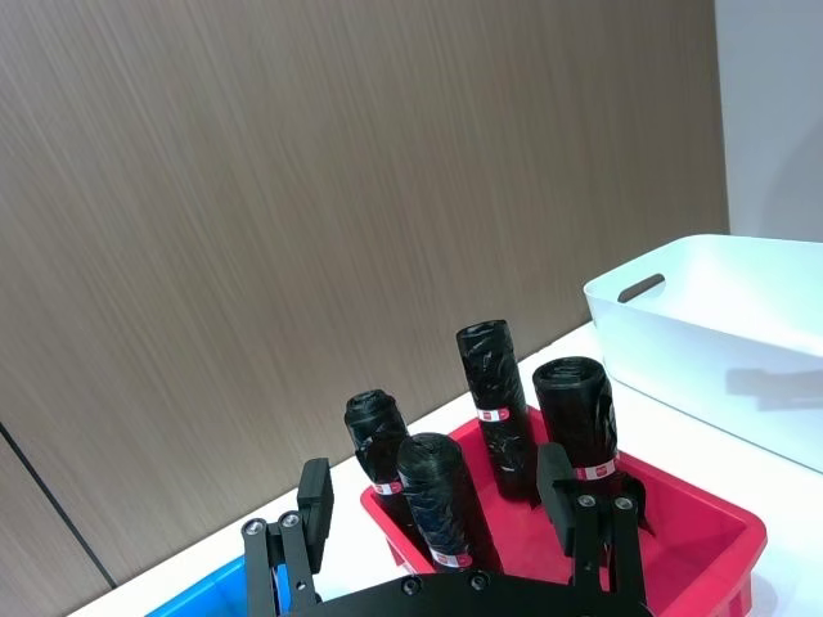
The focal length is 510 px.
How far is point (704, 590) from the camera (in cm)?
27.4
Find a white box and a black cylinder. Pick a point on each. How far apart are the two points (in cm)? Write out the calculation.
White box: at (722, 341), depth ≈ 41.8 cm
Black cylinder: at (439, 487), depth ≈ 29.0 cm
Gap across the image ≈ 25.3 cm
Depth gap = 41.8 − 29.0 = 12.8 cm
Straight-line distance = √(gap across the image² + depth gap²) = √(25.3² + 12.8²) = 28.4 cm
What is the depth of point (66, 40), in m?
0.419
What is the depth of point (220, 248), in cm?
50.4
